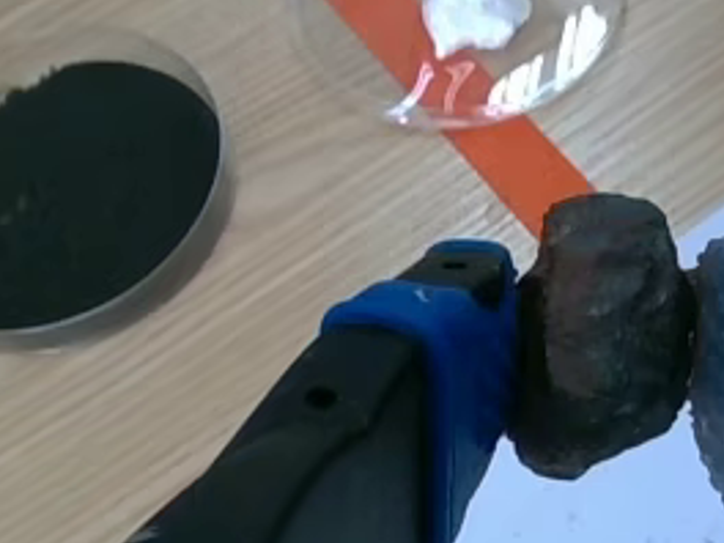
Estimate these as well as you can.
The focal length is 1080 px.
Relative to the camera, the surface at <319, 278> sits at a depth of 25.9 cm.
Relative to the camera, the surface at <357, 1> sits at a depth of 29.7 cm.
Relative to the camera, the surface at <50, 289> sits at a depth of 26.6 cm.
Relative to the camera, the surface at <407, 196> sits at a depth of 26.5 cm.
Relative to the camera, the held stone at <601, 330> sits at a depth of 12.1 cm.
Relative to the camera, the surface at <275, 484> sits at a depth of 8.8 cm.
